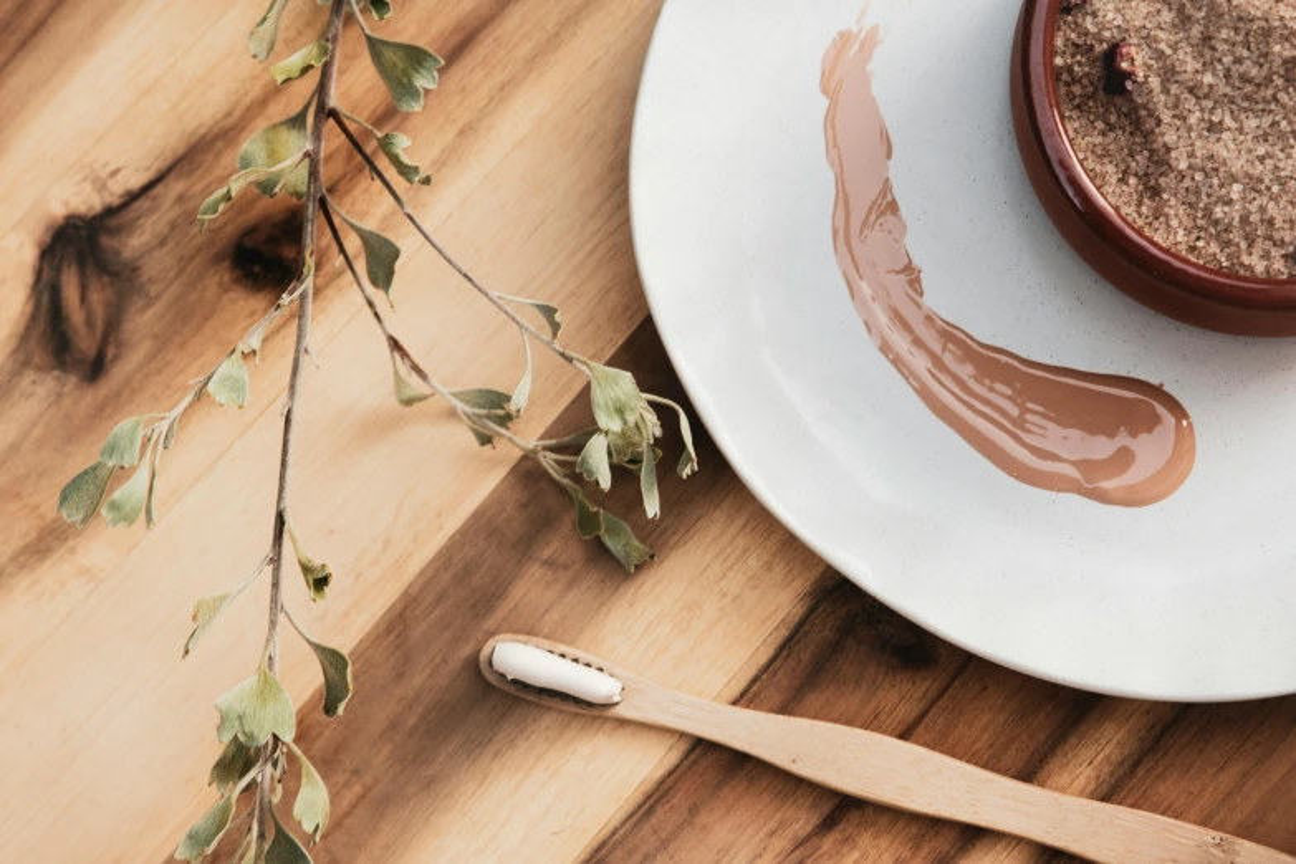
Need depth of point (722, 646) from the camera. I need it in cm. 31.5 cm
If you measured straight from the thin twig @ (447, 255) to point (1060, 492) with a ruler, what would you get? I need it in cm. 14.3 cm
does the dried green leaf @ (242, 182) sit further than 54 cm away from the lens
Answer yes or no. No
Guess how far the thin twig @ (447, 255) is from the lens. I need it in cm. 29.5 cm
